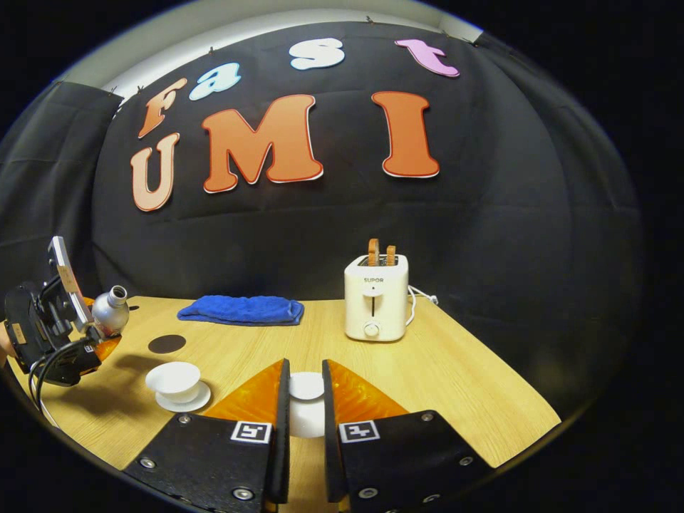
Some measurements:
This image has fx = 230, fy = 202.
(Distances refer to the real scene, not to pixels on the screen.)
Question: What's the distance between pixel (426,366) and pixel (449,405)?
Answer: ~10.4 centimeters

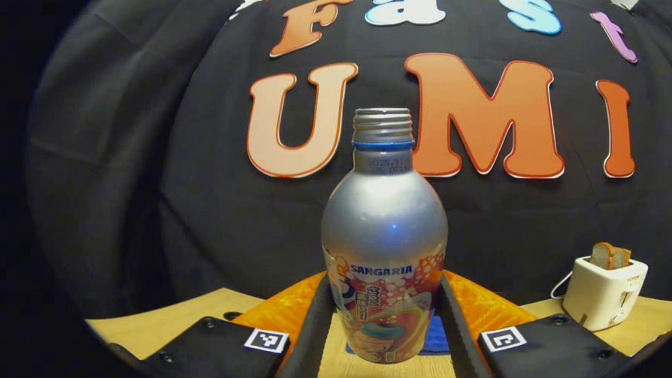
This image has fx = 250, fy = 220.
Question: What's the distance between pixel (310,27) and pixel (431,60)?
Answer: ~24.3 centimeters

